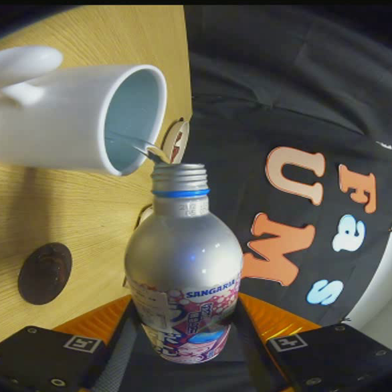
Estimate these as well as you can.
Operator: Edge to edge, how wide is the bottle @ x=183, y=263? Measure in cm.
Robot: About 6.3 cm, judging by the image.
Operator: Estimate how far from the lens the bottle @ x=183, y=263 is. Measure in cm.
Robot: The camera is 9.7 cm from the bottle @ x=183, y=263.
